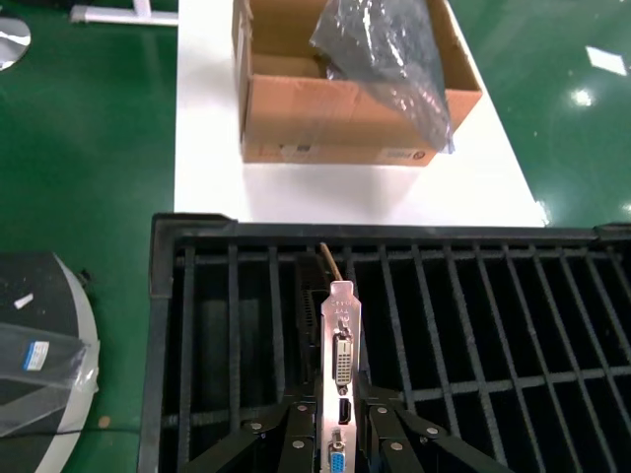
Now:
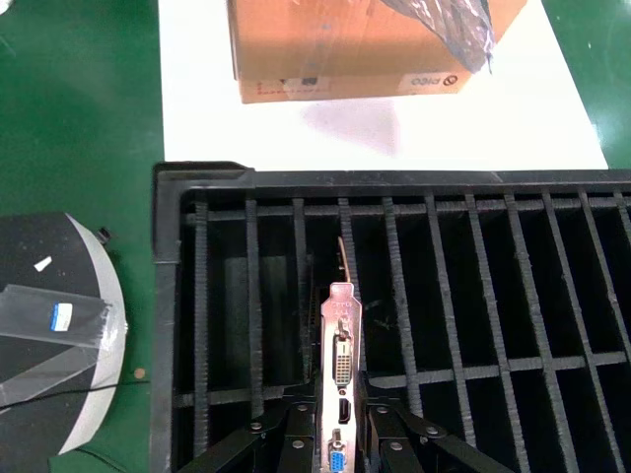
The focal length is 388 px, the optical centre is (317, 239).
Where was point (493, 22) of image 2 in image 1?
[452, 116]
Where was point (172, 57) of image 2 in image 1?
[185, 120]
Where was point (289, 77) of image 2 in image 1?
[287, 143]
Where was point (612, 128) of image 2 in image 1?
[557, 205]
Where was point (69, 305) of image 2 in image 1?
[46, 344]
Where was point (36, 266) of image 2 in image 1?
[16, 303]
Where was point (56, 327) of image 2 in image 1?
[29, 366]
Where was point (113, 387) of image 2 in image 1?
[78, 433]
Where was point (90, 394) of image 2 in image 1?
[55, 438]
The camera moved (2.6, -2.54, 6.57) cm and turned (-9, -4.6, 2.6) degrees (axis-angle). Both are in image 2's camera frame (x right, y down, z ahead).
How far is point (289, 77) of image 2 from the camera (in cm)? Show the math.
Match in image 1: (287, 143)
Lens distortion: small
Corrected for the turn = (287, 143) rotated by (9, 4.6, -2.6) degrees = (312, 76)
Shift in x = 312 - 289 = 23 px
Pixels from centre = 312 - 317 = -5 px
Depth = (focal length * move right - pixels from centre * move ahead) / shift = (388 * 2.6 - (-5) * 6.57) / 23 = (1008.8 - (-32.85)) / 23 = 1041.65 / 23 = 45.3 cm
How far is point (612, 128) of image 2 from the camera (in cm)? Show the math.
Match in image 1: (557, 205)
Lens distortion: small
Corrected for the turn = (557, 205) rotated by (9, 4.6, -2.6) degrees = (607, 126)
Shift in x = 607 - 612 = -5 px, too small to triangulate
Estimated depth ~ 150.7 cm
